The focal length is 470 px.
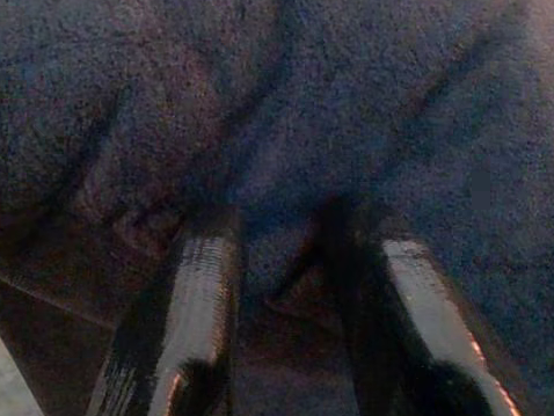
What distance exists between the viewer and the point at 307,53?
3.77 inches

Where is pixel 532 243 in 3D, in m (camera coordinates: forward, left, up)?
(0.104, -0.055, -0.008)

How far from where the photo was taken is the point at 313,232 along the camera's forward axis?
106 mm

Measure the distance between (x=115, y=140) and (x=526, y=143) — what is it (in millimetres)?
87

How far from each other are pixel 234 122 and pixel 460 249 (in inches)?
2.23

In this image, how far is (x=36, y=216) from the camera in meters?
0.096

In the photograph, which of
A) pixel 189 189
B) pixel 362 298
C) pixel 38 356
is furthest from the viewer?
pixel 38 356

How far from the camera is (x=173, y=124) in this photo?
3.55 inches

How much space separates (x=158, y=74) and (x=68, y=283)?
0.184 ft

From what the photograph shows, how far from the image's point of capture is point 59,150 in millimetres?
84

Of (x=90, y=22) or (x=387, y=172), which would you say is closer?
(x=90, y=22)

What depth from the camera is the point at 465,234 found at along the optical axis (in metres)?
0.105

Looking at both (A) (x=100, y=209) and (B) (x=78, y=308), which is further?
(B) (x=78, y=308)

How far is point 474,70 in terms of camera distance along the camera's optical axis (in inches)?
4.11

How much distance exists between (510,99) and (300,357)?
76 millimetres

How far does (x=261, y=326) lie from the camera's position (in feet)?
0.364

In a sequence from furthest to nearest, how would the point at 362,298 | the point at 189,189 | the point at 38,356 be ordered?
1. the point at 38,356
2. the point at 189,189
3. the point at 362,298

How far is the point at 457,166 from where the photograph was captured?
4.12 inches

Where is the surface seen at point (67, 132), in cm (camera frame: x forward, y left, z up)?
(8.3, 3.8, 1.4)

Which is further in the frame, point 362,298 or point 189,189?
point 189,189

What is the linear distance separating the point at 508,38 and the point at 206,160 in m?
0.073

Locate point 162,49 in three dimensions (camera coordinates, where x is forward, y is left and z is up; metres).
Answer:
(0.086, 0.021, 0.030)
